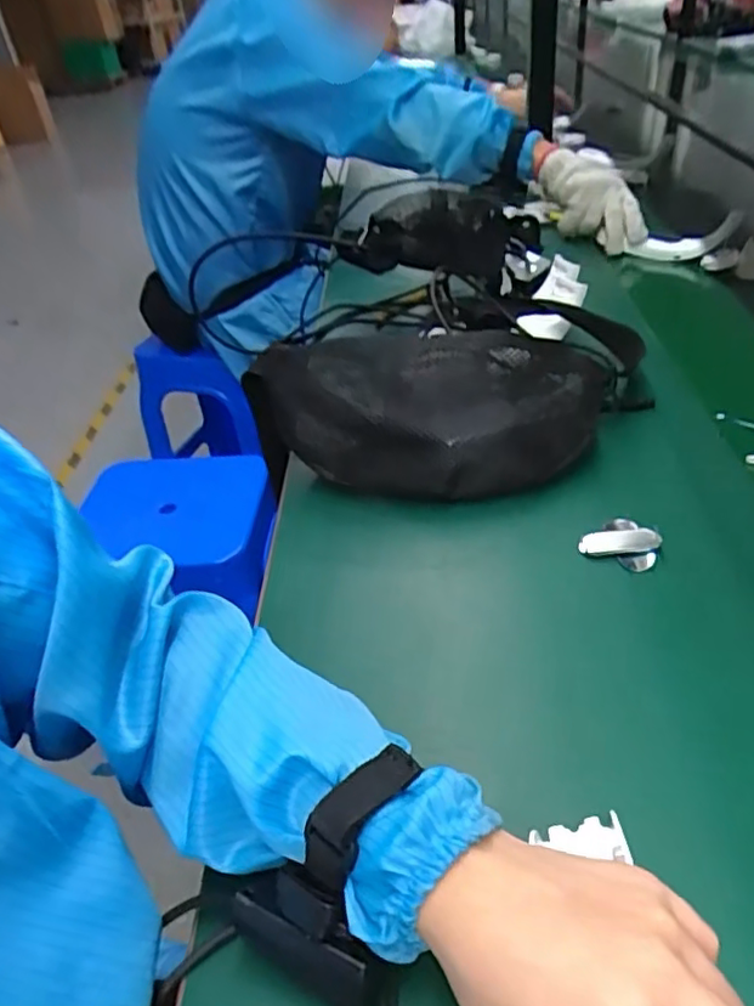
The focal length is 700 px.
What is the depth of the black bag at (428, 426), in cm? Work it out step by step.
Edge pixels: (246, 379), (608, 388)
Actual size ≈ 31.9 cm
Size in the image = √((608 − 246)² + (388 − 379)²) = 362 px
Distance from the camera = focal length × actual size / size in the image = 700 × 31.9 / 362 = 61.7 cm
